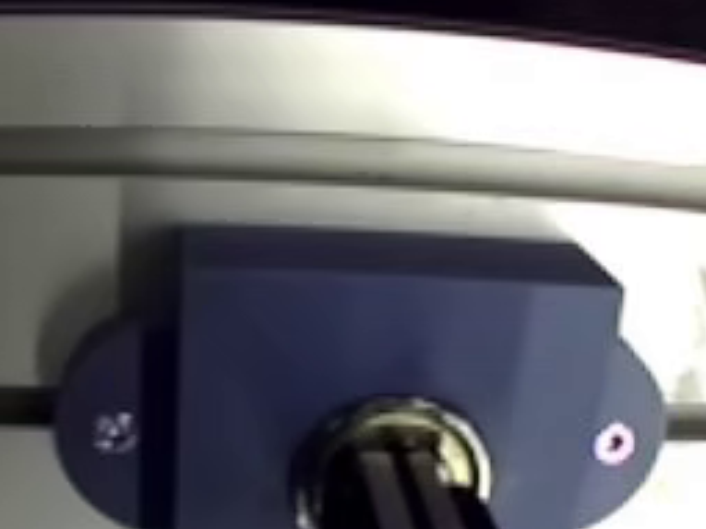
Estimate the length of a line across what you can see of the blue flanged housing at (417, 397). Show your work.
Real span ≈ 11.5 cm
Edge pixels: (53, 430), (651, 376)
Span in the image = √((651 - 53)² + (430 - 376)²) = 600 px
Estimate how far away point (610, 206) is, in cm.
18.6
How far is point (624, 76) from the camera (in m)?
0.17
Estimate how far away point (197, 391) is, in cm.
17.5
